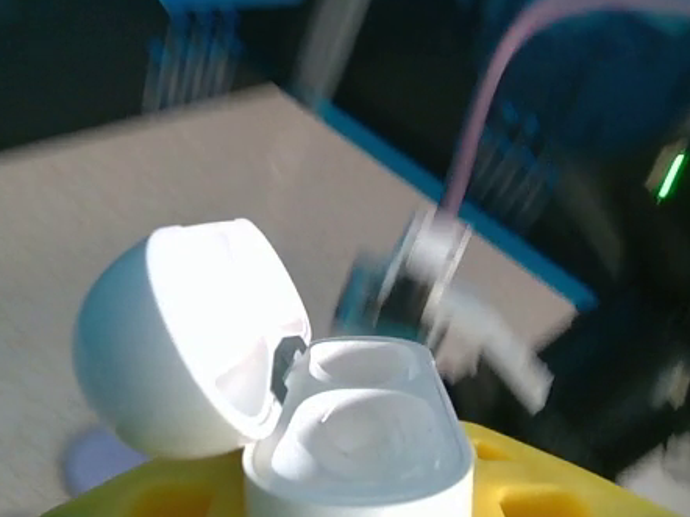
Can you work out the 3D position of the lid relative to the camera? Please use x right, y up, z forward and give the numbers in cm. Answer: (-1.6, -1.0, 6.0)
